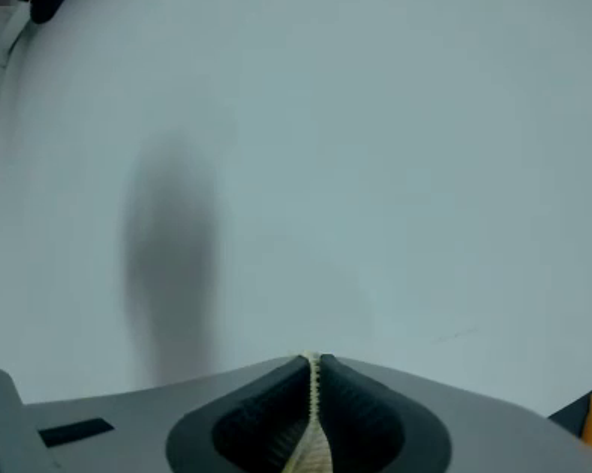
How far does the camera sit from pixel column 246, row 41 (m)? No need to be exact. 0.43 meters.
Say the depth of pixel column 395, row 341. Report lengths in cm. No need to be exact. 40 centimeters.
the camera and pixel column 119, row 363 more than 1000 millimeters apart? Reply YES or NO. NO.
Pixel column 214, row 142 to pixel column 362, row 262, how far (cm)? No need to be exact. 39 centimeters.
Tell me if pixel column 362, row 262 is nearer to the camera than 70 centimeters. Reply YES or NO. YES.
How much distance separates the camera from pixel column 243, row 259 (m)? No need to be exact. 0.46 meters.
